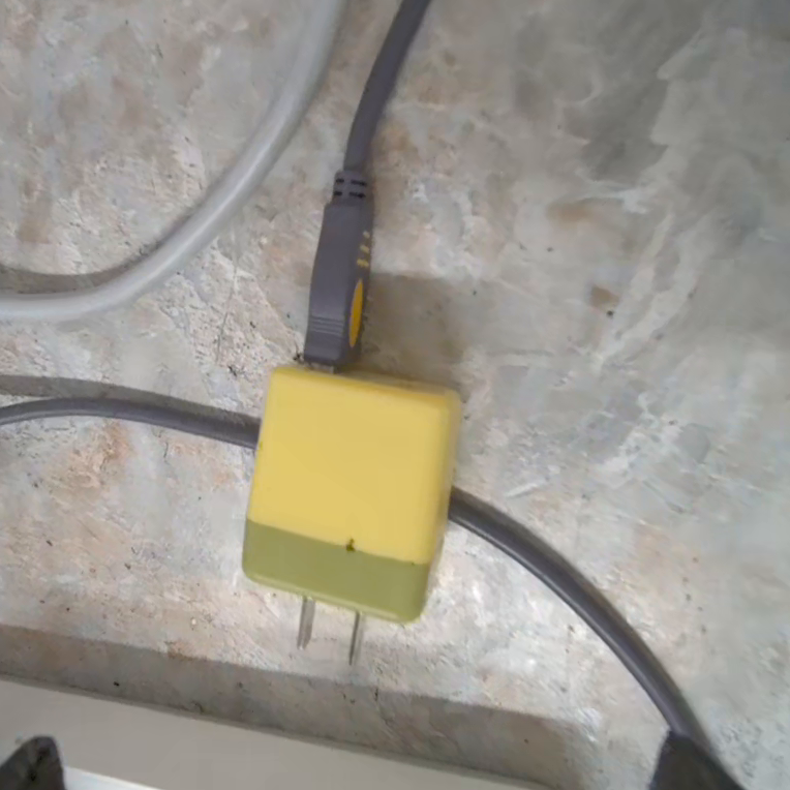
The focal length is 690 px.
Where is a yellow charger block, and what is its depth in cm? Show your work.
Position in the image: (354, 456)
Edge pixels: (332, 602), (368, 377)
Span in the image = √((368 − 332)² + (602 − 377)²) = 228 px
True span ≈ 4.6 cm
Distance from the camera = focal length × true span ÷ span in the image = 690 × 4.6 ÷ 228 = 13.9 cm
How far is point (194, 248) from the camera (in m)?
0.168
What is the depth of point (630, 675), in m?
0.166
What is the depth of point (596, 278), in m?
0.147
